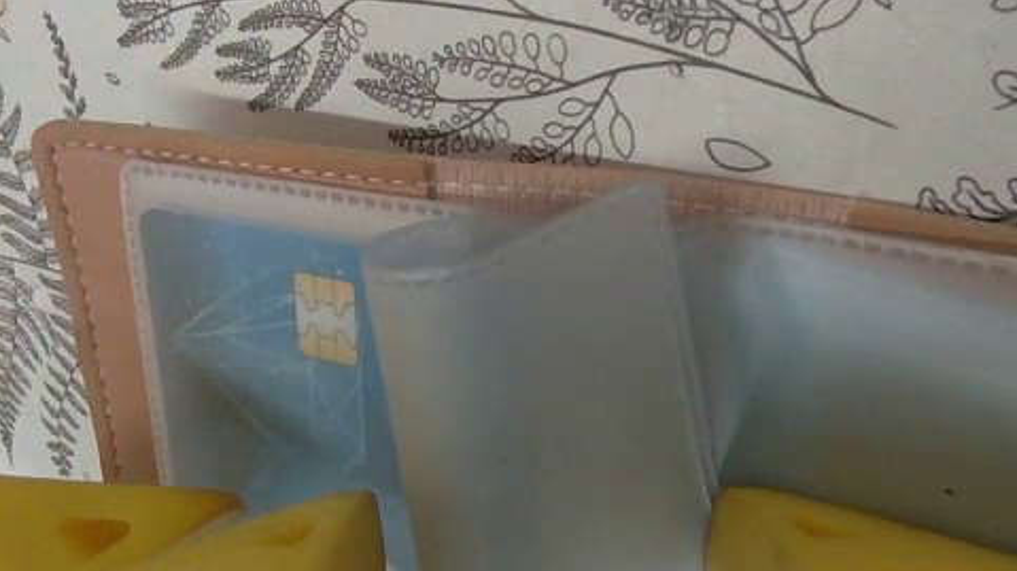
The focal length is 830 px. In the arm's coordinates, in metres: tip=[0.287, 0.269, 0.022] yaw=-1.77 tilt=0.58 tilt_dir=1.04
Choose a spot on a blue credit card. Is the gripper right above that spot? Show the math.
Blue credit card: pixel (270, 393)
Spot straight below the gripper: (558, 529)
Gap right in the image ≈ -0.040 m
Gap up in the image ≈ 0.008 m
Image right, in the arm's axes = (cos(yaw), sin(yaw)) = (cos(-1.77), sin(-1.77)) = (-0.198, -0.980)
Image up, in the arm's axes = (-sin(yaw), cos(yaw)) = (0.980, -0.198)
Move = gap right × image right + gap up × image up = -0.040 × (-0.198, -0.980) + 0.008 × (0.980, -0.198) = (0.016, 0.038) m
New position = tip + move = (0.287, 0.269) + (0.016, 0.038) = (0.303, 0.307) m
Length of the move = √(0.016² + 0.038²) = 0.041 m
Lined up (within 0.02 m)? 0.041 ≥ 0.02, so no
